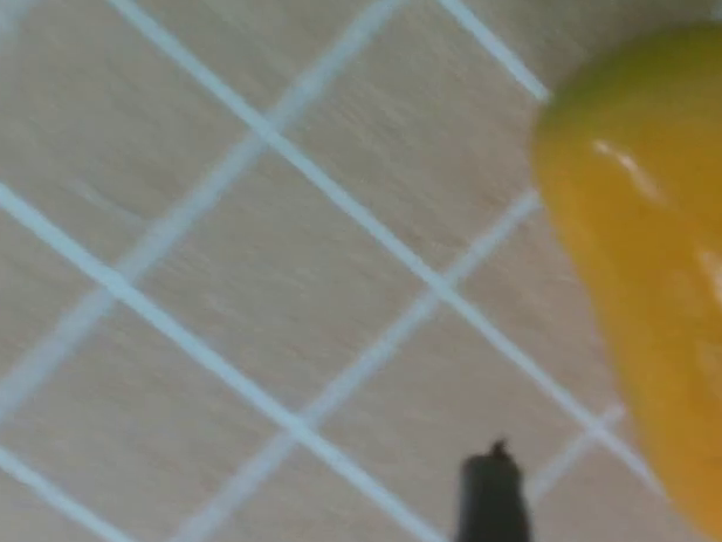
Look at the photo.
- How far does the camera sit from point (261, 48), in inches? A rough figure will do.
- Somewhere near 8 in.
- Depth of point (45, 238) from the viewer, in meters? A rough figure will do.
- 0.19 m or so.
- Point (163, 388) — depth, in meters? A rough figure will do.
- It's roughly 0.21 m from the lens.
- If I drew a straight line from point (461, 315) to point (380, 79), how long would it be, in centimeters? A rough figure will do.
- approx 5 cm
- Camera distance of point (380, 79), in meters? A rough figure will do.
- I'd estimate 0.20 m.
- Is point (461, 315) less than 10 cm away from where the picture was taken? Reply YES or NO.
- NO
